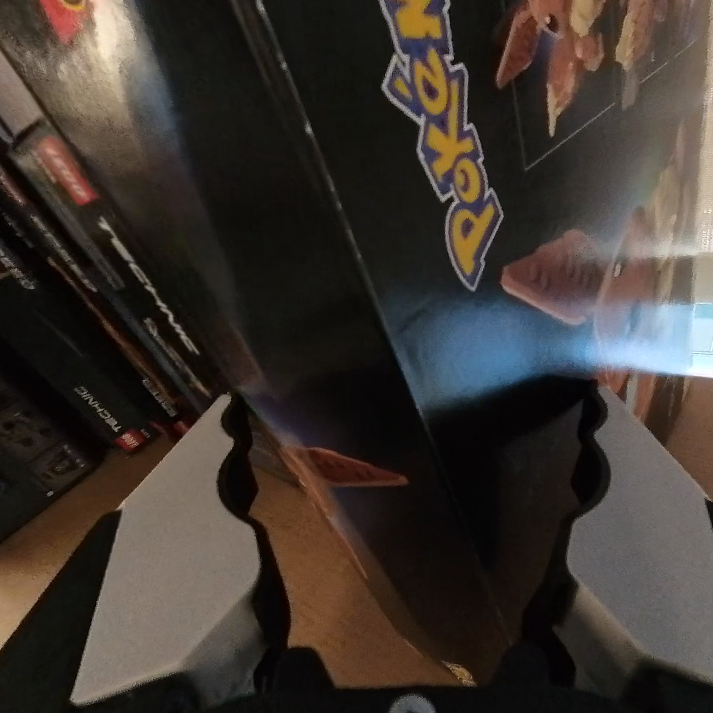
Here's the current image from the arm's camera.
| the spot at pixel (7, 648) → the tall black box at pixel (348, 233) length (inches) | 3.0 |
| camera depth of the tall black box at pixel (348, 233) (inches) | 2.9 |
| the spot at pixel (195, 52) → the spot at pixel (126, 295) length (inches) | 11.3 |
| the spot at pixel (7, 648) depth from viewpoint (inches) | 2.5 |
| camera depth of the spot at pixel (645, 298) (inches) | 6.6 |
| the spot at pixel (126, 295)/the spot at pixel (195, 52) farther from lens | spot at pixel (126, 295) |
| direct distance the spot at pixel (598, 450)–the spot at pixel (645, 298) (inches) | 4.3 |
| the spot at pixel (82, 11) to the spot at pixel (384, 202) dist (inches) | 2.1 |
